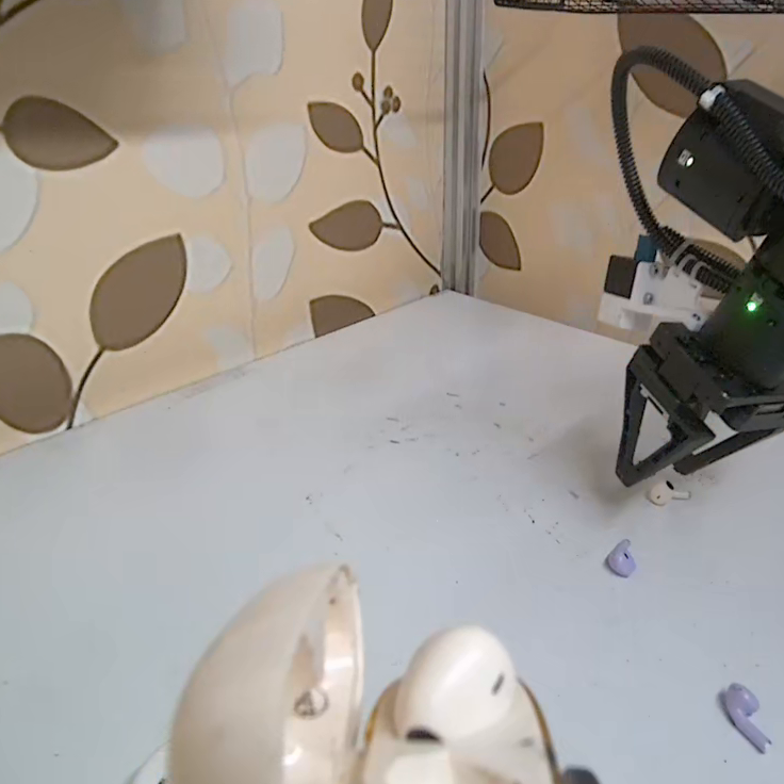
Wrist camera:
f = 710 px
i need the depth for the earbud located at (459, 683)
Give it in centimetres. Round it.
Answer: approx. 9 centimetres
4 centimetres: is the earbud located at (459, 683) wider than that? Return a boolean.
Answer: false
